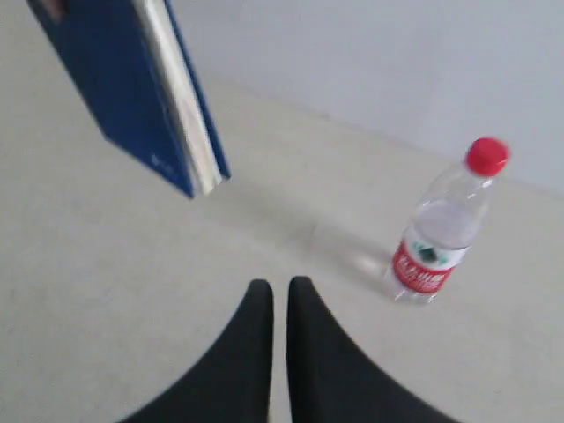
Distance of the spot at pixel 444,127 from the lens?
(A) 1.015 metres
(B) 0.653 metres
(B) 0.653 metres
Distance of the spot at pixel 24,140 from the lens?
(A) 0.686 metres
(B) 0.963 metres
(A) 0.686 metres
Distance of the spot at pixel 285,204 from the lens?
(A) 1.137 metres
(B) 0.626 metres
(B) 0.626 metres
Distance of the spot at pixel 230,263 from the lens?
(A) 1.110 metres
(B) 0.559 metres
(B) 0.559 metres
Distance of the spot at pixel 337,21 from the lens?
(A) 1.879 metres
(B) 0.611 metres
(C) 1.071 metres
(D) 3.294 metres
(B) 0.611 metres
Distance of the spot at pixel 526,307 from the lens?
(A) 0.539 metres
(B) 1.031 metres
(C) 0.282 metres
(A) 0.539 metres
